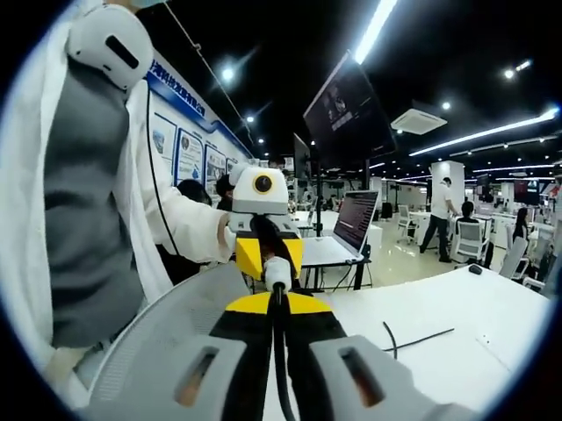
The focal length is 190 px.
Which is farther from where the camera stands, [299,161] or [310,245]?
[299,161]

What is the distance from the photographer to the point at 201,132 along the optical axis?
8.042 feet

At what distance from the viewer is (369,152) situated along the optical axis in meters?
0.56

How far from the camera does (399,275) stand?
7.227ft

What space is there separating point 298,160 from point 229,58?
1.85 m

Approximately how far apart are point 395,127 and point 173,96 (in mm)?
3754

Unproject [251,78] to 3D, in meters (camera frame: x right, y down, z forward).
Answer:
(-0.442, -2.022, 2.248)

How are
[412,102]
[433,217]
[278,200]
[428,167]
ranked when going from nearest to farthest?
[278,200], [412,102], [433,217], [428,167]

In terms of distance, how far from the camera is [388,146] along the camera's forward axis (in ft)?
1.51

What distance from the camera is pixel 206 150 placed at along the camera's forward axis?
265.7cm

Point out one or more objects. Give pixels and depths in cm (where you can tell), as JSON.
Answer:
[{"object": "gland", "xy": [277, 273], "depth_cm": 12.8}, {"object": "black cable", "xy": [278, 352]}]

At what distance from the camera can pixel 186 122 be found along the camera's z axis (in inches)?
80.35

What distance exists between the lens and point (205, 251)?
0.32 meters

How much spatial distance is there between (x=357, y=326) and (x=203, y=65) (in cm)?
295.3

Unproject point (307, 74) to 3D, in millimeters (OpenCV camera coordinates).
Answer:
(394, -1986, 2126)

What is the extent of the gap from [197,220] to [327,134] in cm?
71.5

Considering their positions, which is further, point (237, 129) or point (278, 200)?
point (237, 129)

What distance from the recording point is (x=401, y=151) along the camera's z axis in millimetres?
4399
